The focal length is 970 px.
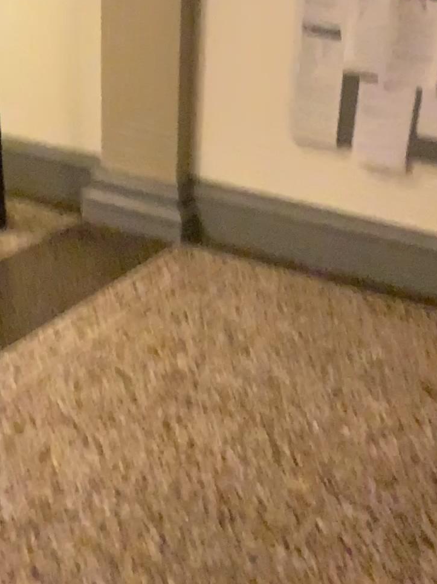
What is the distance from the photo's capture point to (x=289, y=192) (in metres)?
3.71

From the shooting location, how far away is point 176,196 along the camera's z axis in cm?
390

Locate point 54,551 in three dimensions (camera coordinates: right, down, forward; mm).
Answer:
(-390, 613, 2287)

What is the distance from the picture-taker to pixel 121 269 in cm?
377

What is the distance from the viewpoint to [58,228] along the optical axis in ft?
13.6

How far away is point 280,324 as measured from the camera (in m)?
3.41

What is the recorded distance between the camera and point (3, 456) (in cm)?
263

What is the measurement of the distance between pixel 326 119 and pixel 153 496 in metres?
1.65

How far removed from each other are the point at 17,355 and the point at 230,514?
1.02 meters

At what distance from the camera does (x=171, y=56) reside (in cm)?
369

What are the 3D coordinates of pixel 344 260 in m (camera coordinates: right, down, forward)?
(0.48, -0.12, 3.69)

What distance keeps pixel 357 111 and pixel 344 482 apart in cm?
145

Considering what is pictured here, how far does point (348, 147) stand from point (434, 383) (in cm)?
95

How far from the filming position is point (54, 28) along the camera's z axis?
401cm

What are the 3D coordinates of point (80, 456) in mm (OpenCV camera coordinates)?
(-377, 448, 2644)

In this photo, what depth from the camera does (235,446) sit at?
2.72m
